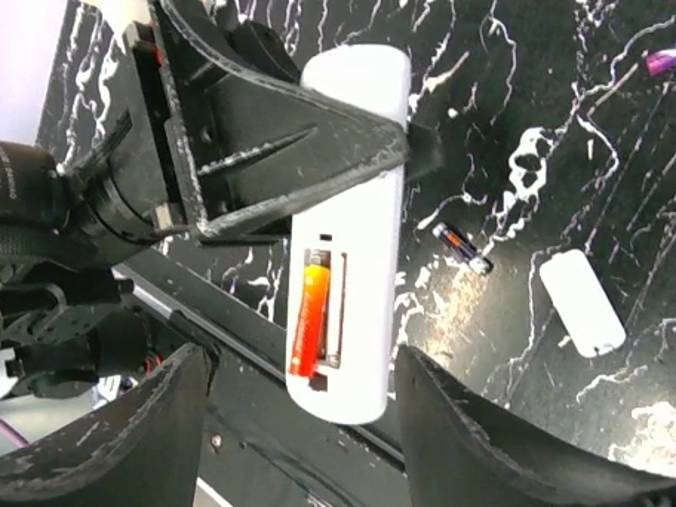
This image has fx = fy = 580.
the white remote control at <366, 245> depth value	8 inches
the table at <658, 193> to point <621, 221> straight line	1 inch
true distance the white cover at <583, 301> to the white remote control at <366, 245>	7 inches
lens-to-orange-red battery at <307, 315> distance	9 inches
